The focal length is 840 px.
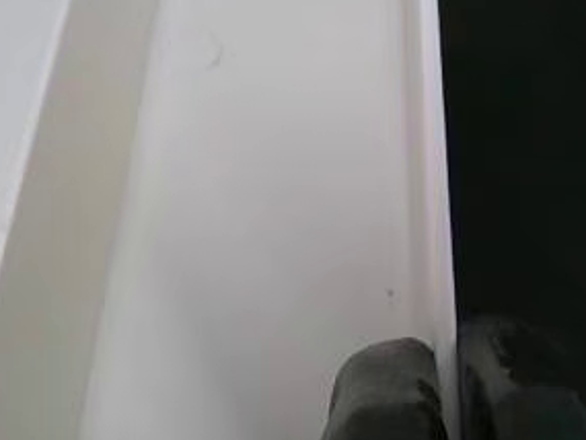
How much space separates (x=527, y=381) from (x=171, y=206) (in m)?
0.091

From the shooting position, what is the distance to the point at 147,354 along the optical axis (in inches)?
5.19

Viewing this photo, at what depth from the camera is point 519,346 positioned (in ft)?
0.270

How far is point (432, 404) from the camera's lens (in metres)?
0.071

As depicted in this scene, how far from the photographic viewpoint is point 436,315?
9.8 centimetres

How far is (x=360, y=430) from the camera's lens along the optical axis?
0.067 metres

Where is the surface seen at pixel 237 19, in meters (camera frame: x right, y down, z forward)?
(-0.011, -0.041, 0.178)

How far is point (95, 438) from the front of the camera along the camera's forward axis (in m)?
0.125

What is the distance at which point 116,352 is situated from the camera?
13.4 centimetres

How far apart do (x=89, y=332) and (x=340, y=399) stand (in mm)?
71

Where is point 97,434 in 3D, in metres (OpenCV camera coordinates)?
(-0.029, 0.032, 0.125)

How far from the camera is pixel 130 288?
0.469 feet

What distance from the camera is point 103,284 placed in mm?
146

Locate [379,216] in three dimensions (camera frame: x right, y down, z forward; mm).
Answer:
(13, 0, 130)
